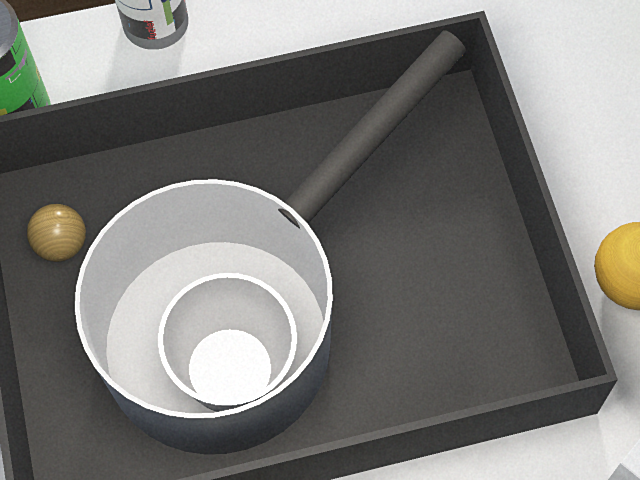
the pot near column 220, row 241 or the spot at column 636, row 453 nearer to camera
spot at column 636, row 453
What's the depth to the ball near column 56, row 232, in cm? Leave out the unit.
93.0
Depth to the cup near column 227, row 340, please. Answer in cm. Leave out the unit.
91.6
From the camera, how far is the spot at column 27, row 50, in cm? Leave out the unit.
94.3
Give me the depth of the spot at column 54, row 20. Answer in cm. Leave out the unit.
106.0
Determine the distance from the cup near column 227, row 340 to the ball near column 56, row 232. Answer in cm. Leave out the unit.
14.7
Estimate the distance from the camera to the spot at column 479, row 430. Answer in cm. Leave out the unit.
87.3
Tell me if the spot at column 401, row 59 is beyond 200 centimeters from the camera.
No.
